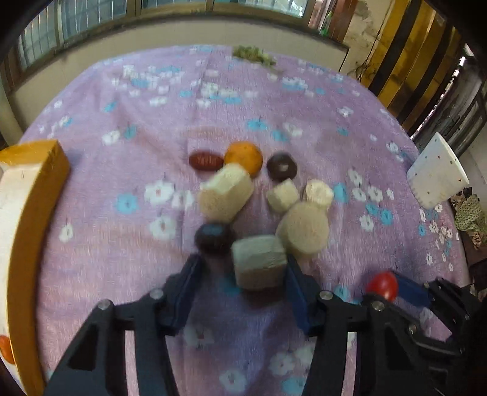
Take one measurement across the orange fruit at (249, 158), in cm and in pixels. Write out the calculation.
Physical size ≈ 3.0 cm
Edges: (227, 148), (262, 164)
Size in pixels = √((262 - 227)² + (164 - 148)²) = 38 px
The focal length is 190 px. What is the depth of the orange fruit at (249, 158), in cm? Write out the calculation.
Depth = focal length × physical size / size in pixels = 190 × 3.0 / 38 = 15.0 cm
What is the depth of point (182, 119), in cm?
18.9
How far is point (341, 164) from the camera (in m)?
0.19
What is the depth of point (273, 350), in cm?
9.9
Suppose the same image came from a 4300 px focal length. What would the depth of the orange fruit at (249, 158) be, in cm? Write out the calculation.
Depth = focal length × physical size / size in pixels = 4300 × 3.0 / 38 = 339.5 cm
